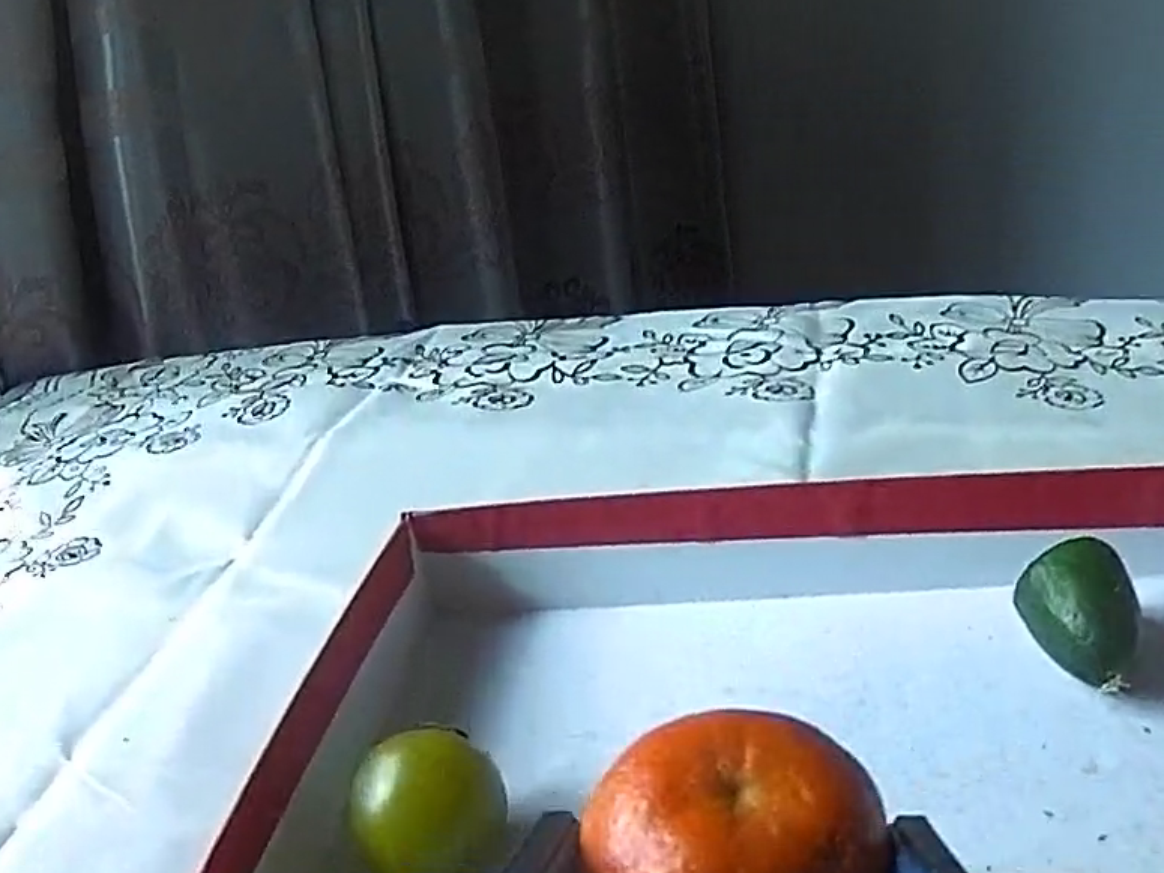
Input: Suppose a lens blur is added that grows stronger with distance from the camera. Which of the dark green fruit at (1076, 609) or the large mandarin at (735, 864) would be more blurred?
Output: The dark green fruit
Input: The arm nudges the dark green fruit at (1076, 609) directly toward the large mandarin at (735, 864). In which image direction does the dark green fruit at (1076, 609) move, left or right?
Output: Left
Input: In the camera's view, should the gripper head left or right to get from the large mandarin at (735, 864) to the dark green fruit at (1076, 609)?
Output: Right
